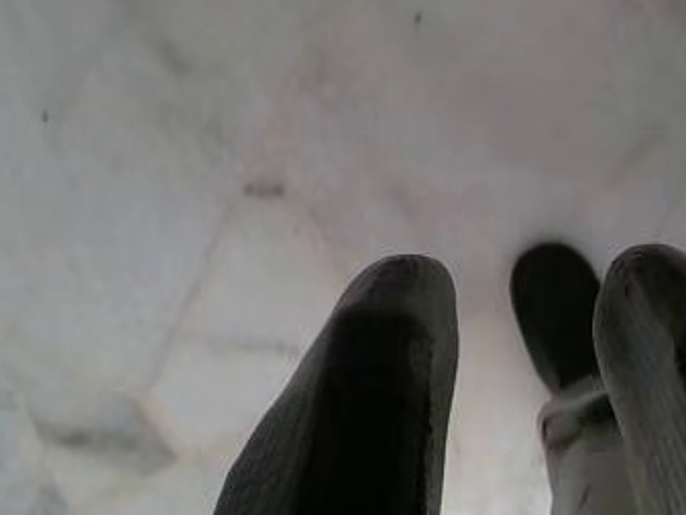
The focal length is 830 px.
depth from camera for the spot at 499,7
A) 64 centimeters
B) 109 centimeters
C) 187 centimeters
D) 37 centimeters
A) 64 centimeters
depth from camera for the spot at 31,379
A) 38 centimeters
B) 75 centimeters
B) 75 centimeters
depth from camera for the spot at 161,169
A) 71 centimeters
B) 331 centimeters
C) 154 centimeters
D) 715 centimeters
A) 71 centimeters
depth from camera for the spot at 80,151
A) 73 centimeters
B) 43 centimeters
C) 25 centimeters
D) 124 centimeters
A) 73 centimeters
